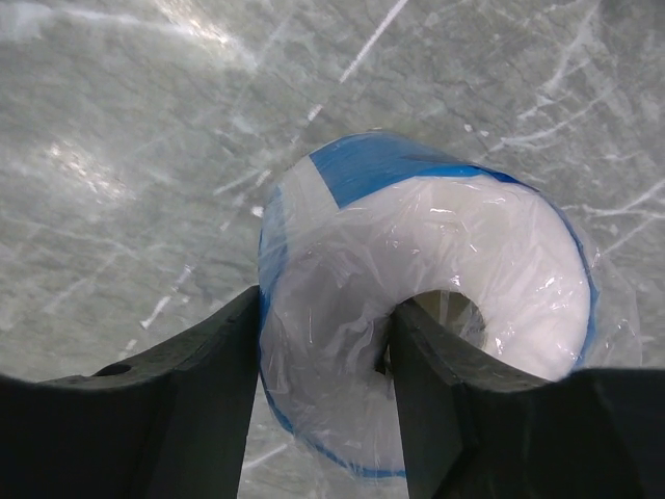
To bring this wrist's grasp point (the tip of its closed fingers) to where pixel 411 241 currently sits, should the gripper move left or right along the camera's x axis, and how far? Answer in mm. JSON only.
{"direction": "right", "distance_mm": 26}

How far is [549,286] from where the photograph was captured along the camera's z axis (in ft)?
0.43

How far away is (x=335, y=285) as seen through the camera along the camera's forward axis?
11.9 centimetres

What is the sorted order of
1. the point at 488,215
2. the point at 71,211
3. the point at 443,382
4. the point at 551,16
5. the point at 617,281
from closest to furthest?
1. the point at 443,382
2. the point at 488,215
3. the point at 71,211
4. the point at 551,16
5. the point at 617,281

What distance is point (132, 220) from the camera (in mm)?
197

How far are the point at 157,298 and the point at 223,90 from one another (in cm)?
11.0

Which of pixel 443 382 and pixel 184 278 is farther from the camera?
pixel 184 278

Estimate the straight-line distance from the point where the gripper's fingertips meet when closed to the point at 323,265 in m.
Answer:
0.03

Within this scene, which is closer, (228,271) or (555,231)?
(555,231)

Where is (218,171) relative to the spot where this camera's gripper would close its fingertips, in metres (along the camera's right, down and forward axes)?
(-0.054, -0.056, 0.049)

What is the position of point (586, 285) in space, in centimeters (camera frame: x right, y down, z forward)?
(8.1, 1.3, 13.4)

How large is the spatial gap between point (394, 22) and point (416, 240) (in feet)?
0.42

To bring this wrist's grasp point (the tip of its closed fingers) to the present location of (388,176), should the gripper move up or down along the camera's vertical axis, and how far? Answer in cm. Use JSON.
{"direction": "up", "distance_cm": 4.0}

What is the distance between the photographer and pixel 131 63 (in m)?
0.18

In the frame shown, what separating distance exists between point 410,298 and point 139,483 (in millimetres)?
86

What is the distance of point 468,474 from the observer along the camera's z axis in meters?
0.06

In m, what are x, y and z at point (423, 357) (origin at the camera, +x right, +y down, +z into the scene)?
(0.017, 0.023, 0.085)

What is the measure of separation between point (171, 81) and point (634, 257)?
1.006 feet

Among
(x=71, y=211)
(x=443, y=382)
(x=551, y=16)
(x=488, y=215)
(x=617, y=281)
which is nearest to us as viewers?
(x=443, y=382)

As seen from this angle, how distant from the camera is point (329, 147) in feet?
0.65

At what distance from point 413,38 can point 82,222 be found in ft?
0.60

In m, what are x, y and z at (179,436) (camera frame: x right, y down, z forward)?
(-0.028, 0.033, 0.070)

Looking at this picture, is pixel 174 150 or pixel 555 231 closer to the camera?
pixel 555 231

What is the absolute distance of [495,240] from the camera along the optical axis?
125 millimetres

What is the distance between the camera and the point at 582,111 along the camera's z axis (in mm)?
234

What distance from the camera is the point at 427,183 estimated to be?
0.12 m

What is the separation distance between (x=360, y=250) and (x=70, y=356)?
0.18 m
